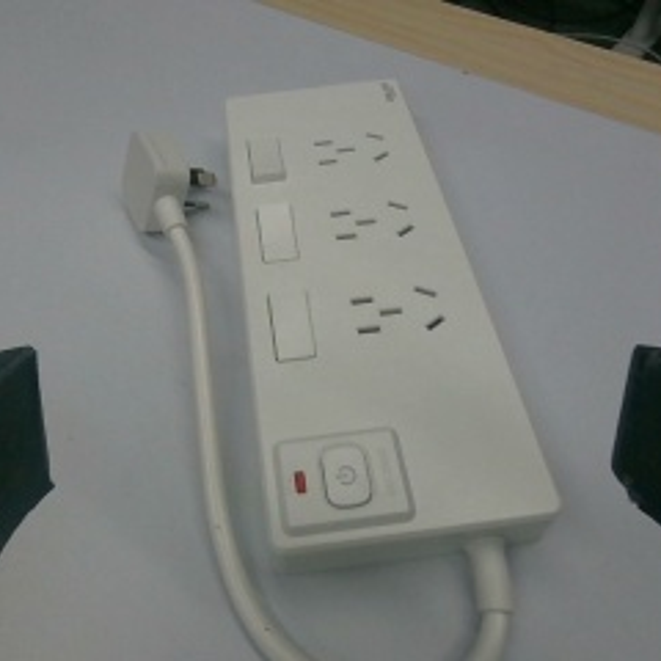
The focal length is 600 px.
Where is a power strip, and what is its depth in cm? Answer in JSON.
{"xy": [403, 472], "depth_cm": 17.6}
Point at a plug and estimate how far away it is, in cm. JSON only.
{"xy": [158, 172], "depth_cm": 24.6}
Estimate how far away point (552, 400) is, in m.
0.21
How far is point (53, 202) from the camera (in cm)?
29.0
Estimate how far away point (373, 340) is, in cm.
20.4
